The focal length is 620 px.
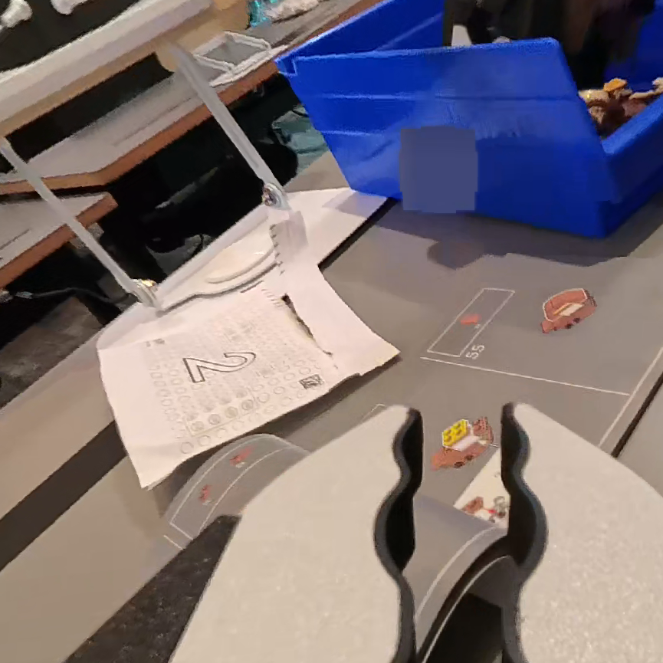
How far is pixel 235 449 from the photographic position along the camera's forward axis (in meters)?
0.250

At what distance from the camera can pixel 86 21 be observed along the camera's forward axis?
50.3 cm

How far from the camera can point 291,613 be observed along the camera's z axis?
74 millimetres

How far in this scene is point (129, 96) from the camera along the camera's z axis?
2467 mm

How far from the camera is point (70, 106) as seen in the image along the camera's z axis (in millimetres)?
2405

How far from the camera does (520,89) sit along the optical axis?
314 millimetres

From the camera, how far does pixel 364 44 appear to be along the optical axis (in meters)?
0.541
